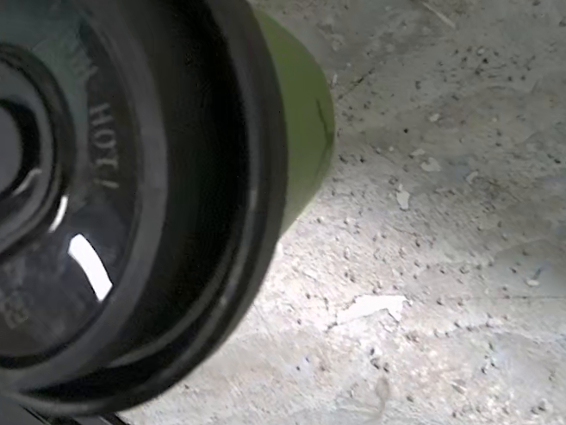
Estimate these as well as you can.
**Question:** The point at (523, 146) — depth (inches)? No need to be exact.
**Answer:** The camera is 7 in from the point at (523, 146).

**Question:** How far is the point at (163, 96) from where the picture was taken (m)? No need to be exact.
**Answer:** Looks like 0.08 m.

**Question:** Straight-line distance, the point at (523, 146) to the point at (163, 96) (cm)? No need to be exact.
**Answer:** That's roughly 13 cm.

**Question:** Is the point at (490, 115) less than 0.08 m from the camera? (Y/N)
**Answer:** N

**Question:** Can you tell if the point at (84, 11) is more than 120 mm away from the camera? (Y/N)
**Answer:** N

